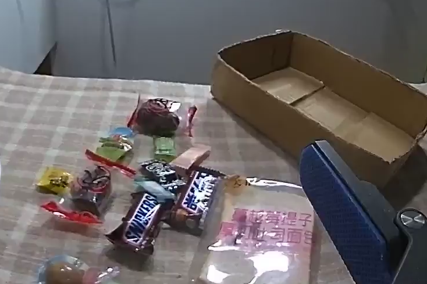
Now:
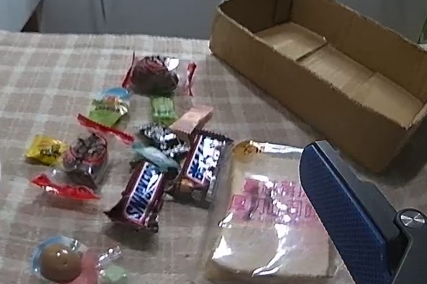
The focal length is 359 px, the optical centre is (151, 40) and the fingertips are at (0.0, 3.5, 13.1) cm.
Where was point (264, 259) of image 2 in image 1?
[248, 278]
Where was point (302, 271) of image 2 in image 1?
out of view
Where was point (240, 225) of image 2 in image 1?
[228, 248]
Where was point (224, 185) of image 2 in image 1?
[215, 215]
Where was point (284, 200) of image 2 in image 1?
[268, 227]
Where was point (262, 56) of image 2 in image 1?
[258, 100]
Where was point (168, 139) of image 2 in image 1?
[167, 174]
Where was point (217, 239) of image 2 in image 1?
[206, 261]
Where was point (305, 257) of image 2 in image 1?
[287, 278]
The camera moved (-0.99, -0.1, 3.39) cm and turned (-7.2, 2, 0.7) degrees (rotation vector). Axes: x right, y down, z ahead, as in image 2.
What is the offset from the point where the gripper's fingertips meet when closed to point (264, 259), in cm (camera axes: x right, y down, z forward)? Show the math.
Same point in image 1: (248, 278)
Lens distortion: too large to triangulate
Estimated depth: about 18.3 cm
Right of the camera: about 7.0 cm
Down from the camera: about 13.6 cm
From the fingertips = (right, down, depth) - fingertips = (7.0, 13.6, 18.3) - (0.0, 3.5, 13.1) = (7.0, 10.1, 5.2) cm
Between the fingers? no
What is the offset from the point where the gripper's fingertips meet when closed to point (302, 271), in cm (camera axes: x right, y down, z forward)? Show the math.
Same point in image 1: out of view, so can't triangulate
Estimated depth: about 17.2 cm
Right of the camera: about 9.3 cm
Down from the camera: about 14.2 cm
From the fingertips = (right, down, depth) - fingertips = (9.3, 14.2, 17.2) - (0.0, 3.5, 13.1) = (9.3, 10.7, 4.1) cm
Between the fingers? no
